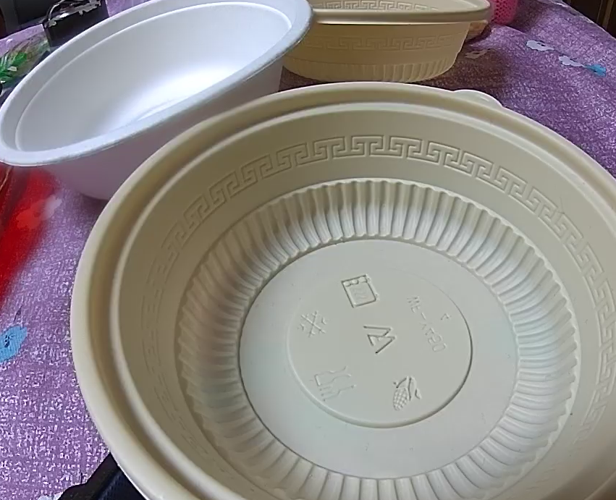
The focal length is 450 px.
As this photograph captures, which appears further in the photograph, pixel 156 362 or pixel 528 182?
pixel 528 182

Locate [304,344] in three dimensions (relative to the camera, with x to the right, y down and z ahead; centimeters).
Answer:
(-0.1, 2.8, 12.9)

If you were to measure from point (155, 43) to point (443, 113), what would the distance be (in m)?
0.17

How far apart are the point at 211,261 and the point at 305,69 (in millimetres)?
132

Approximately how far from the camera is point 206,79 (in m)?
0.22

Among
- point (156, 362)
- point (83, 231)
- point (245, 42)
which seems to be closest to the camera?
point (156, 362)

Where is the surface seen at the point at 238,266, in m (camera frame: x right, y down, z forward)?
(-0.022, 0.005, 0.141)

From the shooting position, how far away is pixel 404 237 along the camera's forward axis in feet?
0.50

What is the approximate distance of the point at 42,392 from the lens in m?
0.12

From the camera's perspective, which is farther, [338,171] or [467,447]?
[338,171]

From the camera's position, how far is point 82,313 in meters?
0.09

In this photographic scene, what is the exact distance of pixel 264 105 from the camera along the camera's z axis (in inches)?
5.43

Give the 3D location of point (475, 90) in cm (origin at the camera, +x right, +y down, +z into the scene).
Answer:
(9.2, -9.3, 22.9)

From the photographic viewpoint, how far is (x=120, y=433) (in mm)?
70

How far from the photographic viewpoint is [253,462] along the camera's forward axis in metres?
0.10

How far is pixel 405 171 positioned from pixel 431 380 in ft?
0.23

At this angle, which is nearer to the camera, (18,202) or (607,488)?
(607,488)

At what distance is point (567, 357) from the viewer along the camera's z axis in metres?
0.10

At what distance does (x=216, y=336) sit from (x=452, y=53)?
189mm

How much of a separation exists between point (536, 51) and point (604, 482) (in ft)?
0.99

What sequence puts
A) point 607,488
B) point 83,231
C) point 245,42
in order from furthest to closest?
1. point 245,42
2. point 83,231
3. point 607,488

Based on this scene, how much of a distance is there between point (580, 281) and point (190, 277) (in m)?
0.11

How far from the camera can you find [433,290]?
0.14 m
